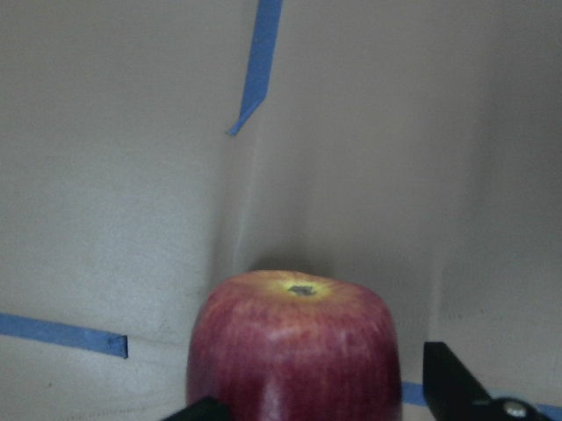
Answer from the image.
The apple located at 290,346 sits 0.03 m from the gripper's fingertips.
